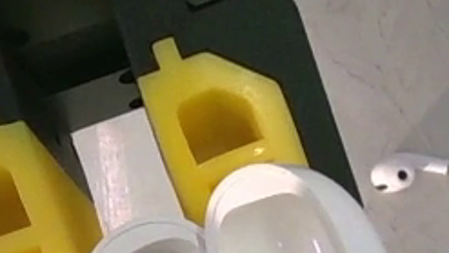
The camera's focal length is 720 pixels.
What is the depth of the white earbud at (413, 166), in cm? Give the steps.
True span ~ 3.0 cm
Opposite edges: (372, 181), (437, 158)
Span in pixels = sqrt((437 - 372)**2 + (181 - 158)**2) = 69 px
Distance from the camera = focal length * true span / span in pixels = 720 * 3.0 / 69 = 31.3 cm
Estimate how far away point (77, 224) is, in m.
0.109
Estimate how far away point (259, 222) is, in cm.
9.3
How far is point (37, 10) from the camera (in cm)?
11.5
